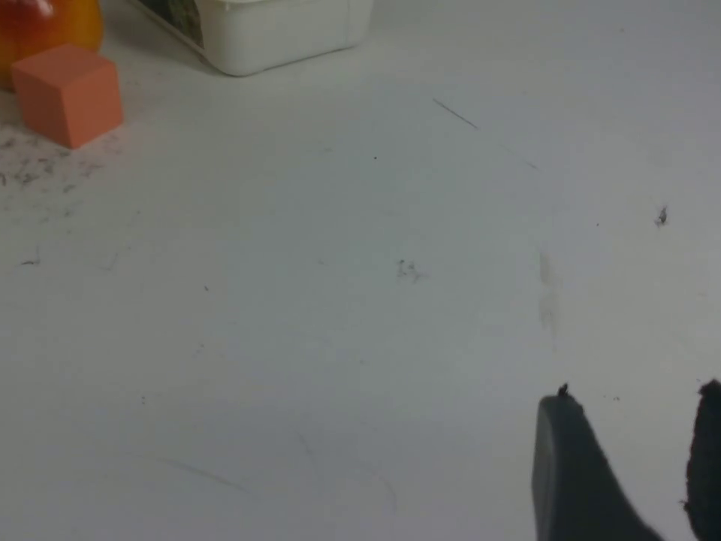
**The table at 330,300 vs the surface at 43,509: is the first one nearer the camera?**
Nope.

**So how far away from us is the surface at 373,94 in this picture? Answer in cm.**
Around 41 cm.

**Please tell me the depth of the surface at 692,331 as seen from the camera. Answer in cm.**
I'd estimate 28 cm.

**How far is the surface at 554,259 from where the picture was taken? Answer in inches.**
12 in.

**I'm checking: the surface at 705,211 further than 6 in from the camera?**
Yep.

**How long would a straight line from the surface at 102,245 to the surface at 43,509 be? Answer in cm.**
Approximately 12 cm.

